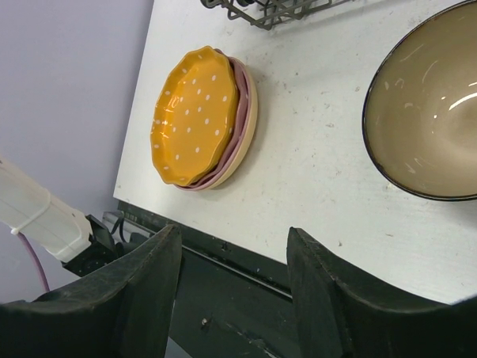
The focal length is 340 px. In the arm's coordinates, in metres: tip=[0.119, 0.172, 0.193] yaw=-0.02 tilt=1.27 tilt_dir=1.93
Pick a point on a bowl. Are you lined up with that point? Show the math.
Bowl: at (472, 95)
Spot straight below the gripper: (420, 248)
Gap right in the picture ≈ 0.054 m
Gap up in the picture ≈ 0.109 m
Picture right, in the arm's axes = (cos(yaw), sin(yaw)) = (cos(-0.02), sin(-0.02)) = (1.000, -0.020)
Picture up, in the arm's axes = (-sin(yaw), cos(yaw)) = (0.020, 1.000)
Move = gap right · picture right + gap up · picture up = 0.054 · (1.000, -0.020) + 0.109 · (0.020, 1.000) = (0.056, 0.108) m
Target = tip + move = (0.119, 0.172) + (0.056, 0.108) = (0.175, 0.280) m
Length of the move = √(0.056² + 0.108²) = 0.122 m
Lined up (within 0.02 m)? 0.122 ≥ 0.02, so no
